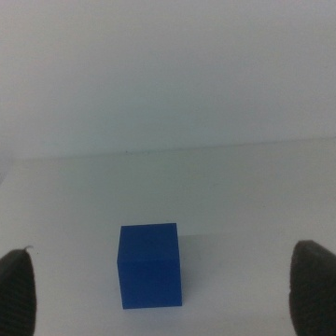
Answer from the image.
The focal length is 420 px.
What's the fingertip-to-target distance if the target is the blue cube at (150, 266)? [cm] Reply in plain English.
=> Straight-line range from the fingertips to the blue cube at (150, 266): 22.3 cm.
